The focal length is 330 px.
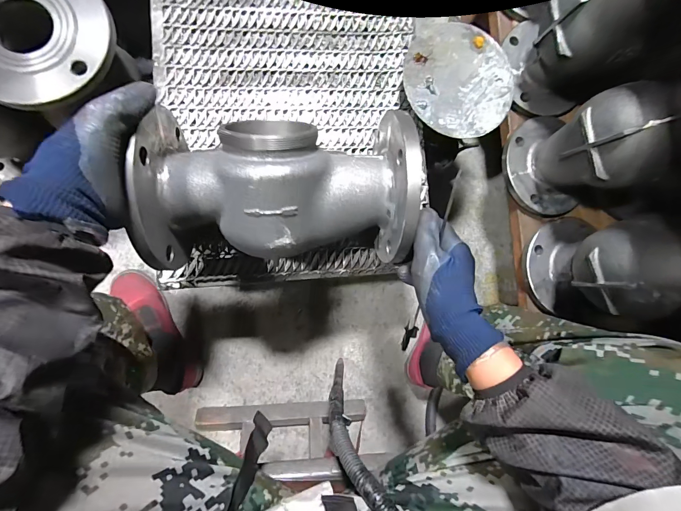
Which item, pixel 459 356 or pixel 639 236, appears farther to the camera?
pixel 639 236

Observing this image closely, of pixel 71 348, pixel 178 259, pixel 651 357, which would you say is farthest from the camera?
pixel 178 259

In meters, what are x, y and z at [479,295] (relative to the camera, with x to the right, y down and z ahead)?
(0.310, 0.089, 0.729)

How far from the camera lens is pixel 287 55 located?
485mm

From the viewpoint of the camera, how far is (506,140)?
57.8cm

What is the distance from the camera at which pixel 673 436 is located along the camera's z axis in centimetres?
25.1

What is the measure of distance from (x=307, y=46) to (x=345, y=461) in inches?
22.25

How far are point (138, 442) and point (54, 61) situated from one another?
16.58 inches

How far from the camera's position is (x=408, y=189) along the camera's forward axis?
311mm

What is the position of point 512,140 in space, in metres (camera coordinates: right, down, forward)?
(0.296, -0.197, 0.563)

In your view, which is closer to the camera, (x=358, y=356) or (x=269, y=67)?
(x=269, y=67)

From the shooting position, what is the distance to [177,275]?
0.45 m

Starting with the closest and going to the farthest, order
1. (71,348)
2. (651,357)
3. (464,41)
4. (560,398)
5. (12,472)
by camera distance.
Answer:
(12,472) → (71,348) → (560,398) → (651,357) → (464,41)

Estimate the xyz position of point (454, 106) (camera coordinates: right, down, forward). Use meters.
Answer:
(0.162, -0.211, 0.465)

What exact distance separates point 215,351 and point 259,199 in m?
0.43

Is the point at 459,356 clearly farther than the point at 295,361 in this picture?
No

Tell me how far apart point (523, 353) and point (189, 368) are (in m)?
0.56

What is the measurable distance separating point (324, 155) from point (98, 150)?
0.644ft

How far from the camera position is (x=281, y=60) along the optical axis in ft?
1.59

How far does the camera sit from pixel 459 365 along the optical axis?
0.951ft

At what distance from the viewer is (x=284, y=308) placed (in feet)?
2.13

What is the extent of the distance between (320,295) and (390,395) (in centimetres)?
25.5

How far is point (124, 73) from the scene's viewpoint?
46.1 centimetres
